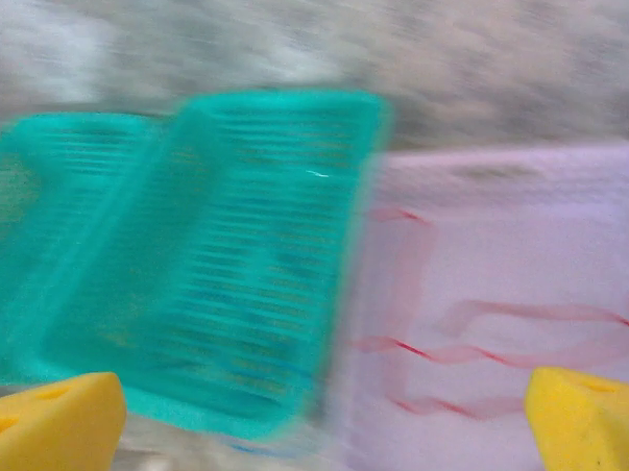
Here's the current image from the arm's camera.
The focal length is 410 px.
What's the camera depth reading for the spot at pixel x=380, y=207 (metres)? Around 0.451 m.
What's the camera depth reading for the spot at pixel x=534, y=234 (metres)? Around 0.405 m.
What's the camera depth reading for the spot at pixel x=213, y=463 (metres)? Around 0.357 m.
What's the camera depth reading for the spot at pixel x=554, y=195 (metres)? Around 0.400 m.
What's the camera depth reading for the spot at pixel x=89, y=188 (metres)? Around 0.614 m.
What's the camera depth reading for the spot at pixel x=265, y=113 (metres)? Around 0.484 m.
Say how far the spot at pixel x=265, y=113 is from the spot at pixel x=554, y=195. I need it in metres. Around 0.326 m.
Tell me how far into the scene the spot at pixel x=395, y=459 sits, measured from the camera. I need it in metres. Around 0.326 m.
